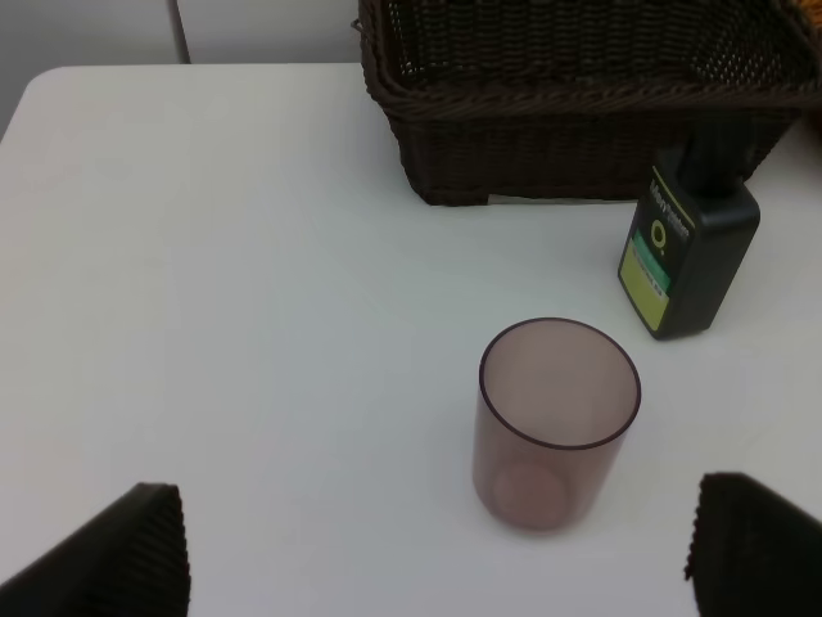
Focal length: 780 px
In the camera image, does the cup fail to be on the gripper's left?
yes
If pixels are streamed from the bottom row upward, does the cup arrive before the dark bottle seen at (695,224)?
yes
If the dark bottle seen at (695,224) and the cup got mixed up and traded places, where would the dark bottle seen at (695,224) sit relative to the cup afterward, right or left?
left
